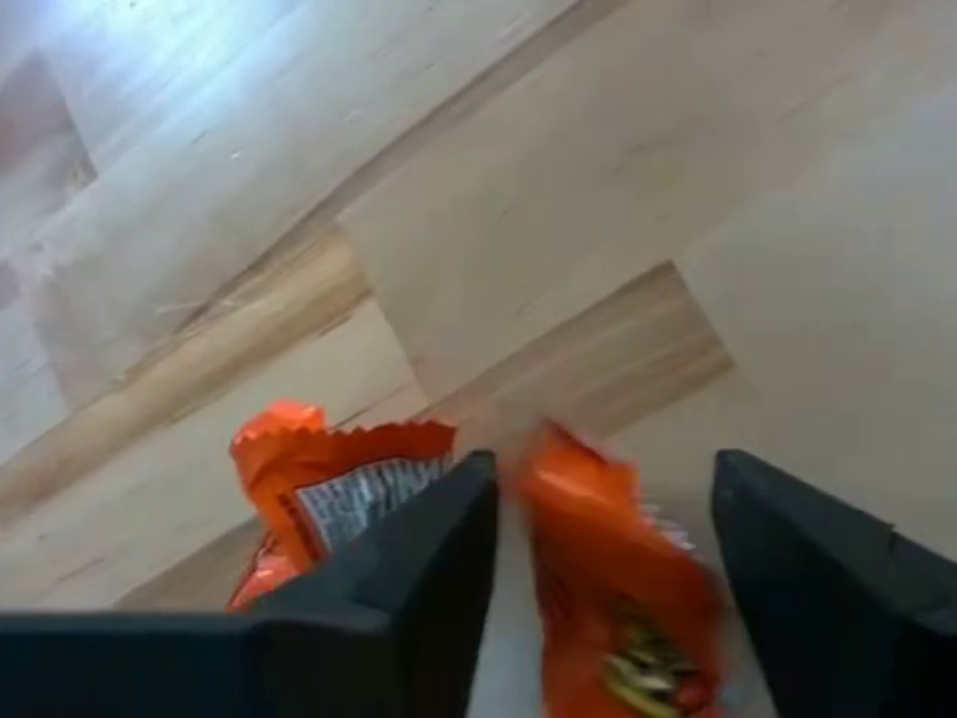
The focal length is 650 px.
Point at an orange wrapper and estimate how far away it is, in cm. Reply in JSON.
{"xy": [627, 591], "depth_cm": 9.3}
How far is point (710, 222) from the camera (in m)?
0.108
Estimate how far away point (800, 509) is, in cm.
8.2
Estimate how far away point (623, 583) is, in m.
0.093
